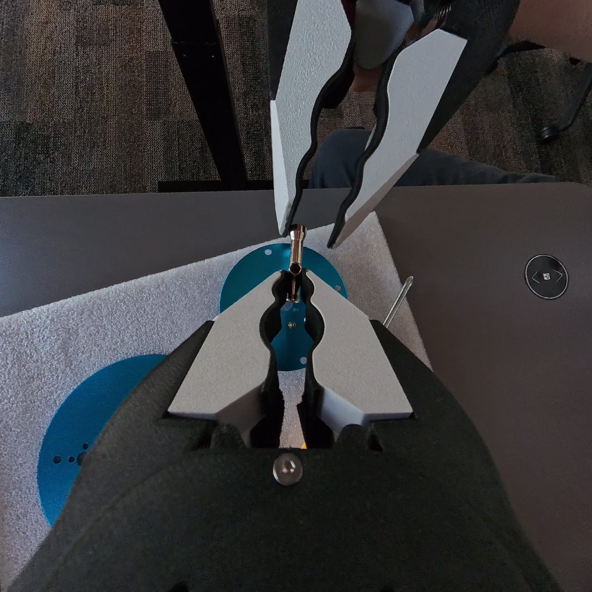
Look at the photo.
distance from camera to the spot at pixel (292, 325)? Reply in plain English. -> The estimated depth of the spot at pixel (292, 325) from the camera is 15.2 cm.
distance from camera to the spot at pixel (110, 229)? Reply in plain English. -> The estimated depth of the spot at pixel (110, 229) from the camera is 17.0 cm.
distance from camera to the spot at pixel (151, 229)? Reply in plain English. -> The estimated depth of the spot at pixel (151, 229) from the camera is 17.2 cm.
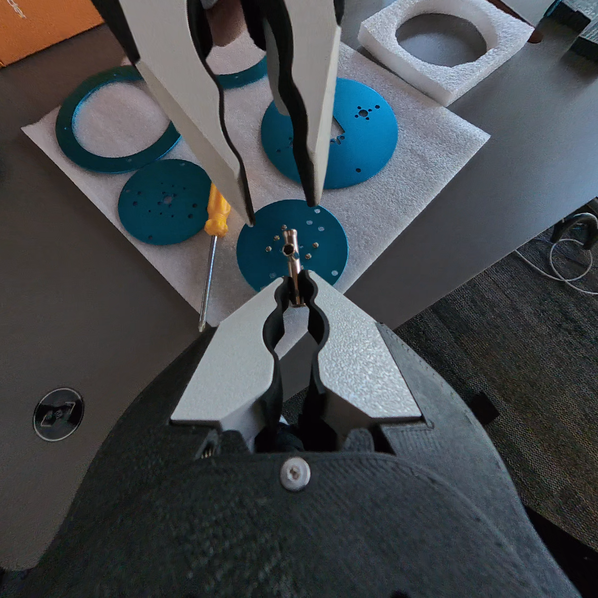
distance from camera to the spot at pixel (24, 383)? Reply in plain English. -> The estimated depth of the spot at pixel (24, 383) from the camera is 18.0 cm.
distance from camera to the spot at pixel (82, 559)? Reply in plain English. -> The estimated depth of the spot at pixel (82, 559) from the camera is 4.0 cm.
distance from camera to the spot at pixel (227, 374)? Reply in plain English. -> The estimated depth of the spot at pixel (227, 374) from the camera is 7.6 cm.
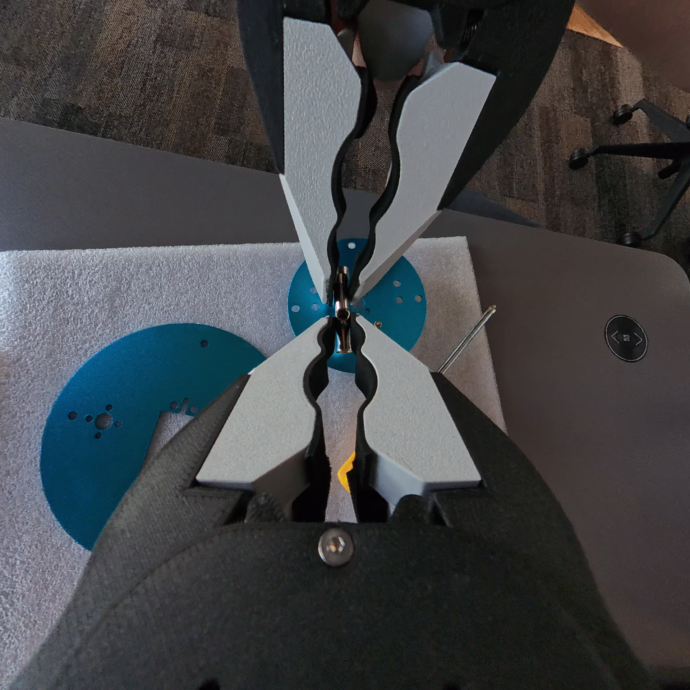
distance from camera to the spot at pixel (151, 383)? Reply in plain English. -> The estimated depth of the spot at pixel (151, 383) from the camera is 15.4 cm.
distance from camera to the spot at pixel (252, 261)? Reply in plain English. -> The estimated depth of the spot at pixel (252, 261) from the camera is 17.8 cm.
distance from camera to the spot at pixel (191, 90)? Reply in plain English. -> The estimated depth of the spot at pixel (191, 90) from the camera is 100.1 cm.
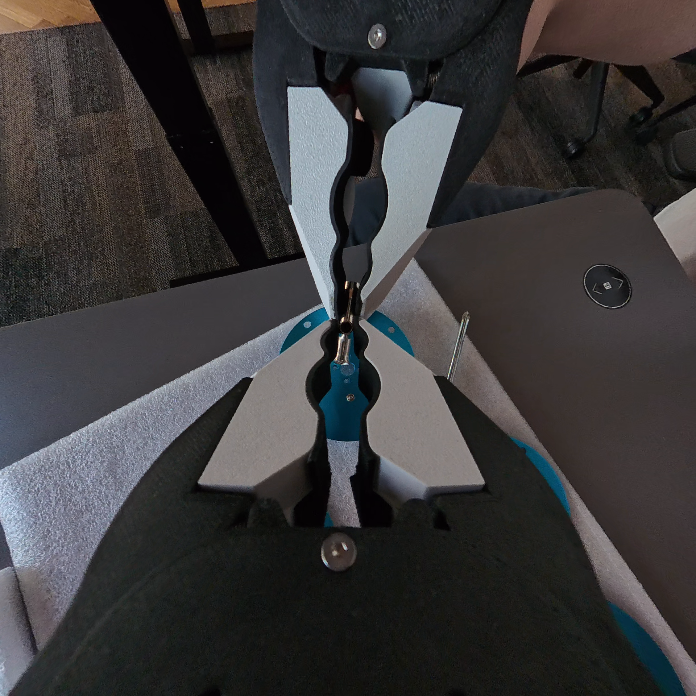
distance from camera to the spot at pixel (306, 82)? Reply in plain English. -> The estimated depth of the spot at pixel (306, 82) from the camera is 10.7 cm.
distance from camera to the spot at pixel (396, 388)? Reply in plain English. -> The estimated depth of the spot at pixel (396, 388) from the camera is 9.1 cm.
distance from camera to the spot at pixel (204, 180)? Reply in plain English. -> The estimated depth of the spot at pixel (204, 180) from the camera is 54.9 cm.
